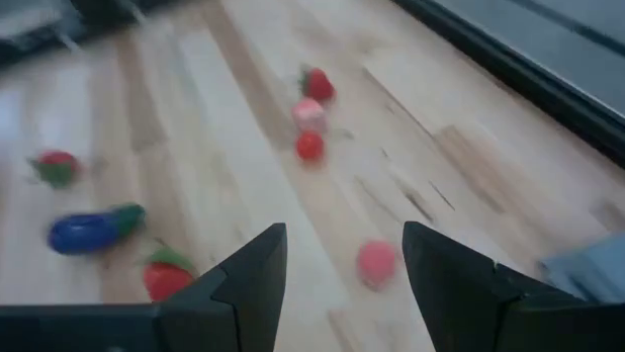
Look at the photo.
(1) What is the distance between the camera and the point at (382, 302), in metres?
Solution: ~0.219 metres
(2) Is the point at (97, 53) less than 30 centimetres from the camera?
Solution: No
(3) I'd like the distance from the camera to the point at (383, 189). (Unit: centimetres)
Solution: ~26.8 centimetres
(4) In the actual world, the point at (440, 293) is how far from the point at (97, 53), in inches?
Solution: ~22.1 inches
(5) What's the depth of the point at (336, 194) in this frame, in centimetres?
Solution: ~27.3 centimetres
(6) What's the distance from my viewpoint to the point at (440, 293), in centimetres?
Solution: ~8.0 centimetres
